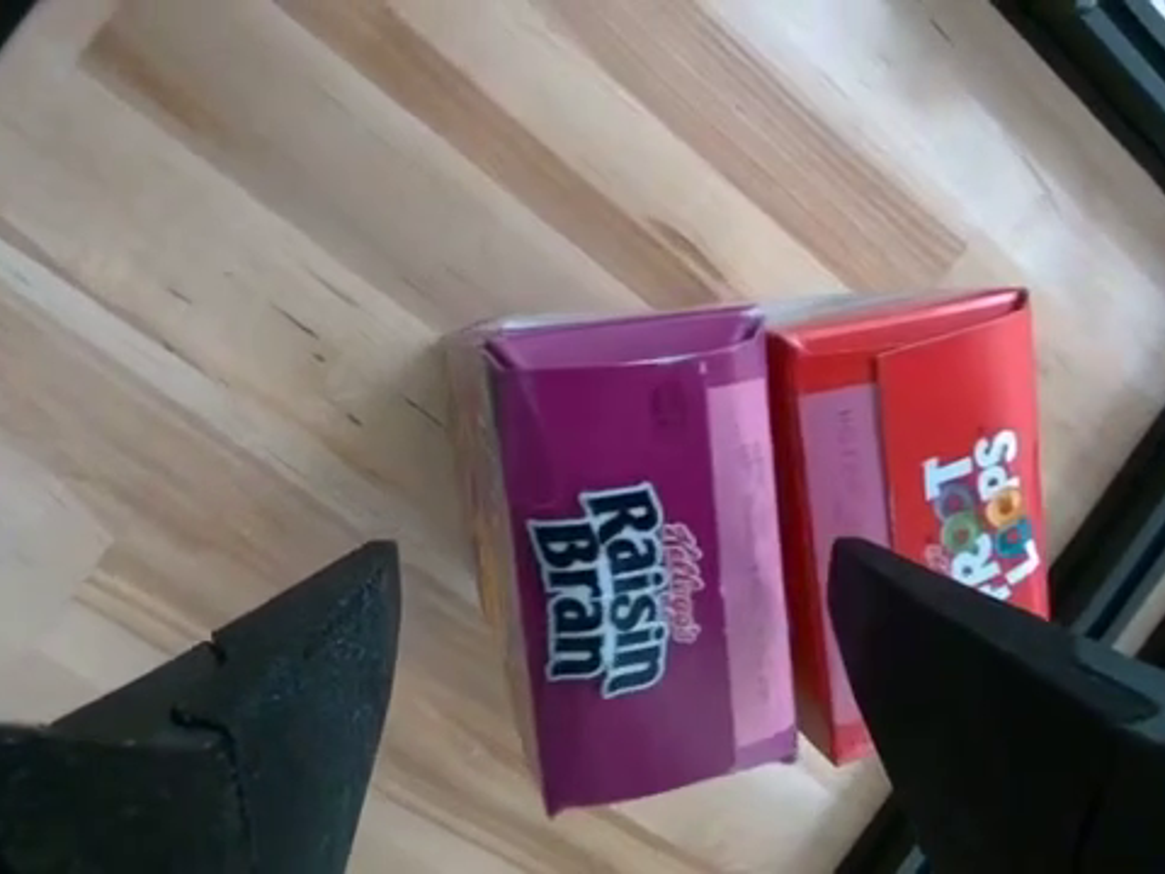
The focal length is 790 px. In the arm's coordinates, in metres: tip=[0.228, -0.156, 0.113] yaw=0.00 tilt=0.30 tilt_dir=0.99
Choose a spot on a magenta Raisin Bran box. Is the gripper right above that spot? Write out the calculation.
Magenta Raisin Bran box: pixel (627, 571)
Going straight down, the gripper lands at: (633, 570)
Error right in the image ≈ -0.002 m
Error up in the image ≈ 0.001 m
Image right, in the arm's axes = (cos(yaw), sin(yaw)) = (cos(0.00), sin(0.00)) = (1.000, 0.000)
Image up, in the arm's axes = (-sin(yaw), cos(yaw)) = (0.000, 1.000)
Move = error right * image right + error up * image up = -0.002 * (1.000, 0.000) + 0.001 * (0.000, 1.000) = (-0.002, 0.001) m
Target = tip + move = (0.228, -0.156) + (-0.002, 0.001) = (0.226, -0.155) m
Distance to move = sqrt((-0.002)^2 + 0.001^2) = 0.002 m
Lined up (within 0.02 m)? 0.002 < 0.02, so yes
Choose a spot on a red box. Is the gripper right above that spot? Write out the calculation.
Red box: pixel (930, 523)
Going straight down, the gripper lands at: (633, 570)
Error right in the image ≈ 0.049 m
Error up in the image ≈ 0.004 m
Image right, in the arm's axes = (cos(yaw), sin(yaw)) = (cos(0.00), sin(0.00)) = (1.000, 0.000)
Image up, in the arm's axes = (-sin(yaw), cos(yaw)) = (0.000, 1.000)
Move = error right * image right + error up * image up = 0.049 * (1.000, 0.000) + 0.004 * (0.000, 1.000) = (0.049, 0.004) m
Target = tip + move = (0.228, -0.156) + (0.049, 0.004) = (0.277, -0.152) m
Distance to move = sqrt(0.049^2 + 0.004^2) = 0.049 m
Lined up (within 0.02 m)? 0.049 >= 0.02, so no
